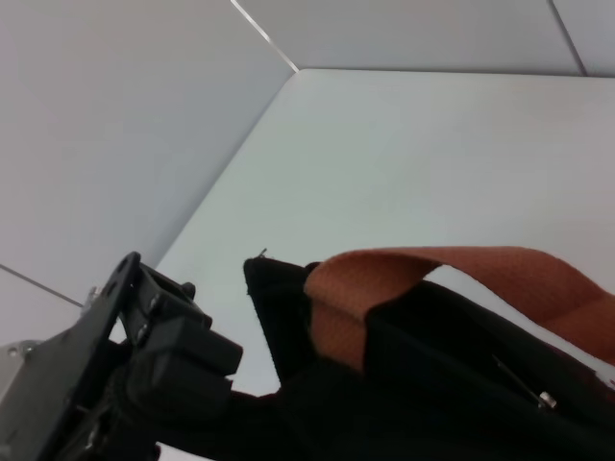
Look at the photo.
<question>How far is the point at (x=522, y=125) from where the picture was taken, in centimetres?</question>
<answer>47.7 cm.</answer>
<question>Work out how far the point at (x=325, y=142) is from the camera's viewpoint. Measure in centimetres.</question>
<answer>64.1 cm.</answer>
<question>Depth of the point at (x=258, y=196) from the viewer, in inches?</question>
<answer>26.4 in.</answer>
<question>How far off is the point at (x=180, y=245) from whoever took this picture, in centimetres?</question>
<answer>72.1 cm.</answer>
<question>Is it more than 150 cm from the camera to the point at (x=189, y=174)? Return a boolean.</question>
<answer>False</answer>
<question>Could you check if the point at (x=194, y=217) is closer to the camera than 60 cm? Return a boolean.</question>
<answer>False</answer>
